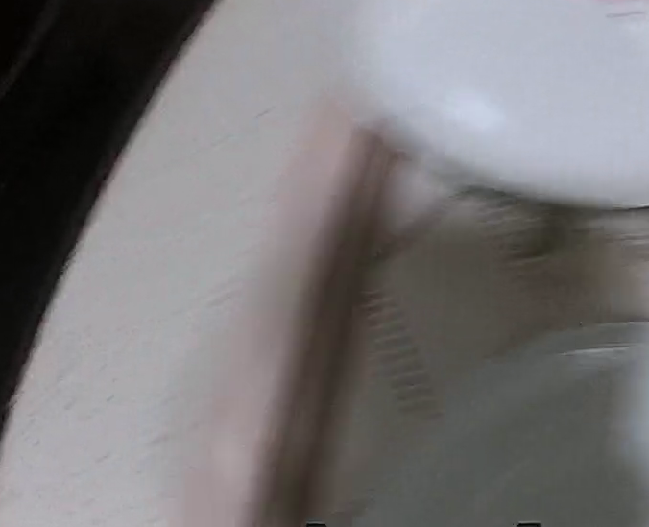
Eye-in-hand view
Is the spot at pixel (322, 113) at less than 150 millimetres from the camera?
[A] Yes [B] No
B
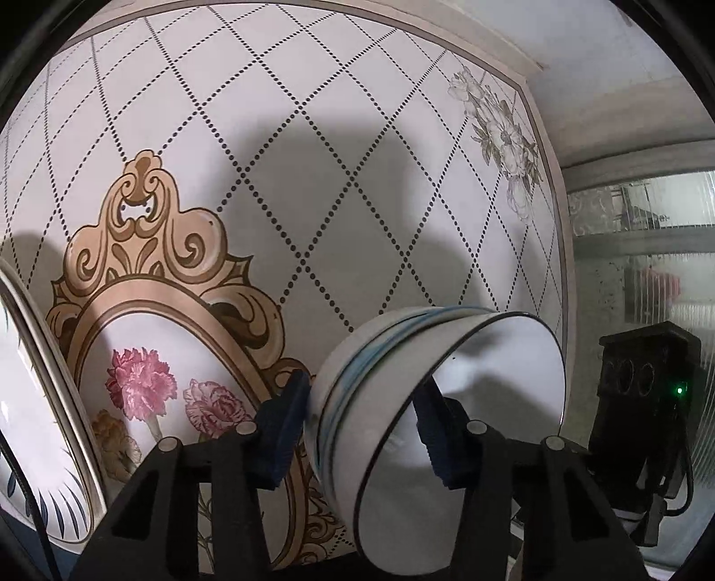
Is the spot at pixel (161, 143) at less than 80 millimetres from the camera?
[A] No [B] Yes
A
